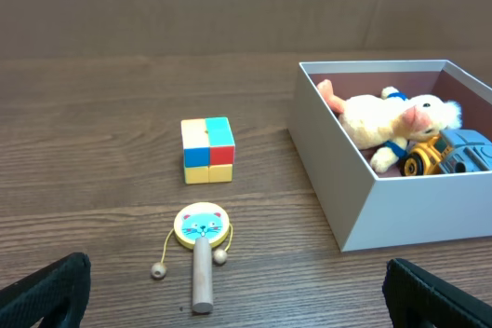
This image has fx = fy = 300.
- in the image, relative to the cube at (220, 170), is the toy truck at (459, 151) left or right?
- Right
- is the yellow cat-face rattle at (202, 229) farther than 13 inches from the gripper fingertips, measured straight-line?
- No
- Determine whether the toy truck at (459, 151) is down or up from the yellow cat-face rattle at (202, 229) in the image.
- Up
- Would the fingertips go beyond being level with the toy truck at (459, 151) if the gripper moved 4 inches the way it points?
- No
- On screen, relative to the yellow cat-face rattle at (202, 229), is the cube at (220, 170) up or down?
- Up
